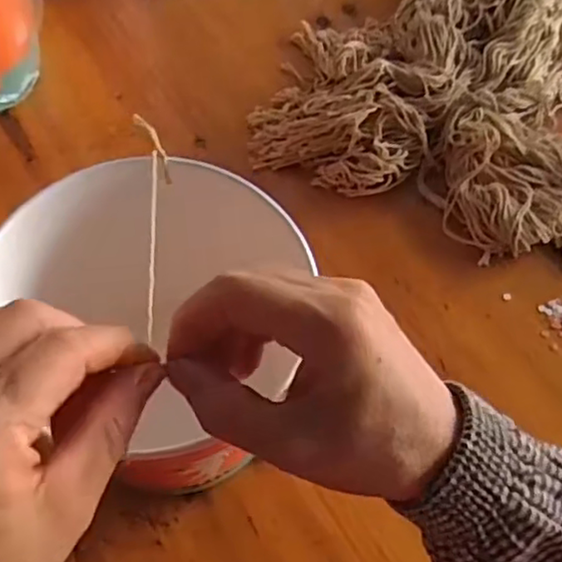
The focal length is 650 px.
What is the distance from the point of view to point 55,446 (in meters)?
0.21

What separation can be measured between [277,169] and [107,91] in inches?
6.57

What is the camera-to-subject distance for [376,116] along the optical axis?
20.36 inches

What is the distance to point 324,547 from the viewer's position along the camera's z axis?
379mm

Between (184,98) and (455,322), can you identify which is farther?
(184,98)

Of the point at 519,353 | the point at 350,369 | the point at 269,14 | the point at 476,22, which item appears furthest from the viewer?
the point at 269,14

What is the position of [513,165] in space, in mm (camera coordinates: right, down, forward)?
(180, -89, 508)

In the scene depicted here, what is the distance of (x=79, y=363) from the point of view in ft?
0.67

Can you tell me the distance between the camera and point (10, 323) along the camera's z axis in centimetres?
20.9

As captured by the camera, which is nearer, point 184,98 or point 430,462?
point 430,462

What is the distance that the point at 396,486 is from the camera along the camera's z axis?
225 millimetres

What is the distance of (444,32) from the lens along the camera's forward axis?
1.786ft

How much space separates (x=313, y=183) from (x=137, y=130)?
0.15m

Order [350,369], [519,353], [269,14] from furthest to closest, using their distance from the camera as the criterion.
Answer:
[269,14], [519,353], [350,369]

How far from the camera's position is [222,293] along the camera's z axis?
0.733 ft

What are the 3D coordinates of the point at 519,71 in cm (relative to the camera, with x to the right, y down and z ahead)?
(19.8, -17.2, 55.2)

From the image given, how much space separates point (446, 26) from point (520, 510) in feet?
1.42

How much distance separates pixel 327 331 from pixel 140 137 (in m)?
0.38

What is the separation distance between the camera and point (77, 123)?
1.823ft

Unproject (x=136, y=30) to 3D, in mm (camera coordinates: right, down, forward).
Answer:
(-130, -226, 616)

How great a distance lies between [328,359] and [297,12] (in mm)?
503

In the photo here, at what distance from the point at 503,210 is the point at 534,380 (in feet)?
0.42

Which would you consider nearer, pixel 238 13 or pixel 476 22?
pixel 476 22
